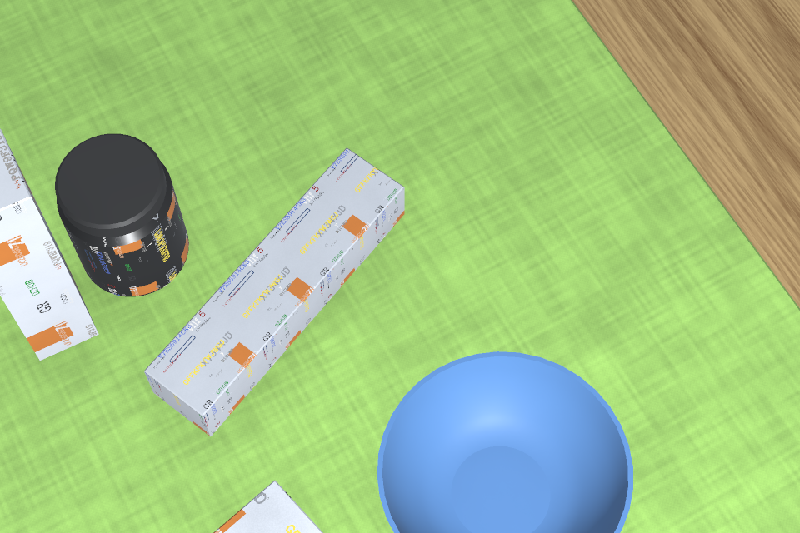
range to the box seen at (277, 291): 93 centimeters
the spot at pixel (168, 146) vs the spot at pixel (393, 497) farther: the spot at pixel (168, 146)
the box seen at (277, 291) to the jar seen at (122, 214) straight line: 11 centimeters
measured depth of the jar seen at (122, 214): 88 centimeters
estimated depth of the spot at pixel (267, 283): 93 centimeters
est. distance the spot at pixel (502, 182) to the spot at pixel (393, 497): 24 centimeters
